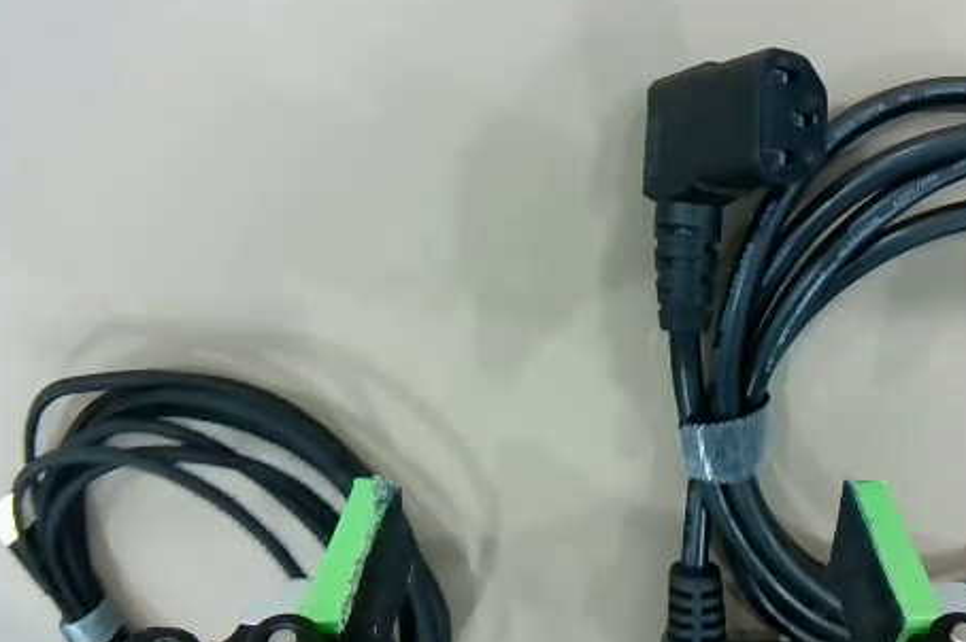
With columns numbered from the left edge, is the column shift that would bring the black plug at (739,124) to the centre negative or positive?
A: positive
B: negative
B

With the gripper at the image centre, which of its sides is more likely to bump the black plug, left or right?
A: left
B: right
B

